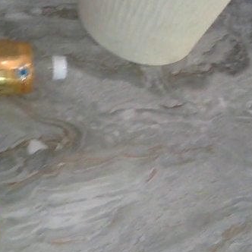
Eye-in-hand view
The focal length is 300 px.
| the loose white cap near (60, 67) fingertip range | 31.1 centimetres |
